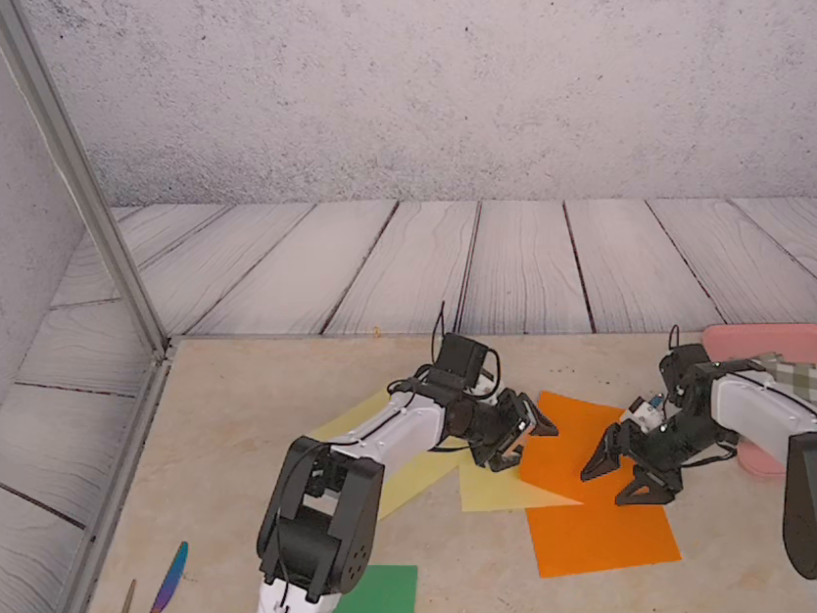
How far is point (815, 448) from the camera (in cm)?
63.0
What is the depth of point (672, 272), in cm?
118.2
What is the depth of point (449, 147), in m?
1.020
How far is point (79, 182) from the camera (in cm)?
101.9
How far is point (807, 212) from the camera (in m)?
1.098
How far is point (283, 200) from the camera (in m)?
1.078
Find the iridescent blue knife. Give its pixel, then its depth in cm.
(172, 579), 96.2 cm
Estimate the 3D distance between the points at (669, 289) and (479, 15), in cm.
53.3
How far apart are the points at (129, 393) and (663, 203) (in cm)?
88.7
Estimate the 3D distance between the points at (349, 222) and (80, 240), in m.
0.381
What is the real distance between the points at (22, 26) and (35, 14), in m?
0.023
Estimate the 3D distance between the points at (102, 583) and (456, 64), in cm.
80.9
